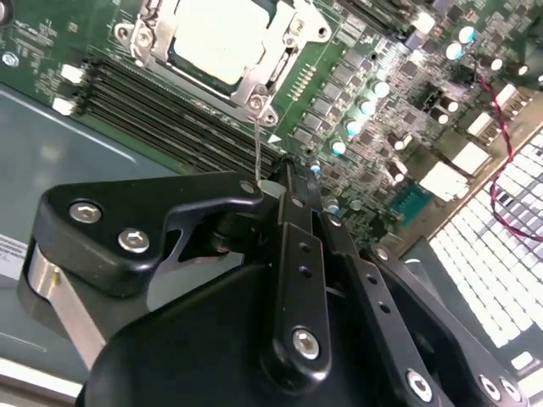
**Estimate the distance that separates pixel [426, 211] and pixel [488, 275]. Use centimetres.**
6.5 centimetres

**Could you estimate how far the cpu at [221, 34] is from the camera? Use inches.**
7.0 inches

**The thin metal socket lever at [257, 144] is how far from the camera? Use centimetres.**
21.4 centimetres

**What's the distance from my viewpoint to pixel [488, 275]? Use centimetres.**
15.8 centimetres

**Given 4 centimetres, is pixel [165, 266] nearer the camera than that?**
no

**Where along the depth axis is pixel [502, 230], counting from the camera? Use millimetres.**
164 millimetres

